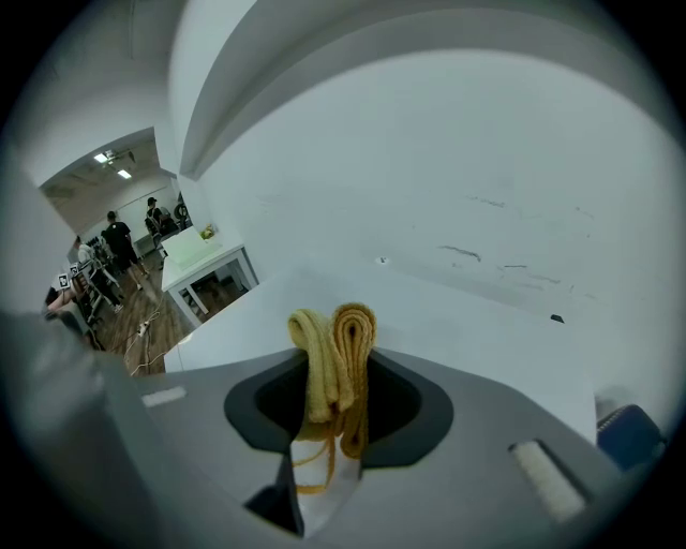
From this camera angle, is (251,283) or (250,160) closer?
(250,160)

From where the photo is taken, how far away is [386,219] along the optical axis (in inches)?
12.85

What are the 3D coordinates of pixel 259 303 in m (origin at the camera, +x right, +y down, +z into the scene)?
(-0.113, 0.045, 0.204)

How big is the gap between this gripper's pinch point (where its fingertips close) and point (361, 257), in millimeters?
329

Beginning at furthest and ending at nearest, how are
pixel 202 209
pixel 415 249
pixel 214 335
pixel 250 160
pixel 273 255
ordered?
pixel 202 209
pixel 273 255
pixel 250 160
pixel 415 249
pixel 214 335

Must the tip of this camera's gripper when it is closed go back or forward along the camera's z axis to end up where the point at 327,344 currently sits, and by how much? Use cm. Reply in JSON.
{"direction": "back", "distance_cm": 2.2}

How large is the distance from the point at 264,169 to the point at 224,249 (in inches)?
30.02

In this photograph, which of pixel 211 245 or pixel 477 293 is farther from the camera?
pixel 211 245

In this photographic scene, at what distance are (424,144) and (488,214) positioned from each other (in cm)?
15.7

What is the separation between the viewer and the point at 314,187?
1.315 ft

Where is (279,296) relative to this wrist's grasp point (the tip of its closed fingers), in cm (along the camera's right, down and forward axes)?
(-8.1, -1.7, 10.8)

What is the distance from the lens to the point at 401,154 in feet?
0.805

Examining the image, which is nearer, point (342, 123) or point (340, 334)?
point (340, 334)

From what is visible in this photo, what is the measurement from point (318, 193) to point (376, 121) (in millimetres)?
223

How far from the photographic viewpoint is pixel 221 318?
0.181 meters

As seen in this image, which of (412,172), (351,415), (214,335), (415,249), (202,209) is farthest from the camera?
(202,209)

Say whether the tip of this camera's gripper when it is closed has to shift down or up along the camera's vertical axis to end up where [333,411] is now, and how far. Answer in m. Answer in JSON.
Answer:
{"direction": "down", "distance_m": 0.028}

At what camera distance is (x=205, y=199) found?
1.325 m

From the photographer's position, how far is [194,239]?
1.063 meters

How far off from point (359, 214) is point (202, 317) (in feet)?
7.039

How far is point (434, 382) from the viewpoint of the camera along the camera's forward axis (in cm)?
5.9

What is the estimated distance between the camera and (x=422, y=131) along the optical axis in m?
0.203

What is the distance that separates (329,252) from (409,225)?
0.257 m

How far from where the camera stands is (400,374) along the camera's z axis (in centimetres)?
6.9

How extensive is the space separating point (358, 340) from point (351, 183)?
13.47 inches

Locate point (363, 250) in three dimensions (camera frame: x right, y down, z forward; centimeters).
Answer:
(5.3, -5.2, 40.2)

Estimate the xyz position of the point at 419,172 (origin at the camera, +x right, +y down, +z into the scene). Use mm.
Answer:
(135, -173, 242)
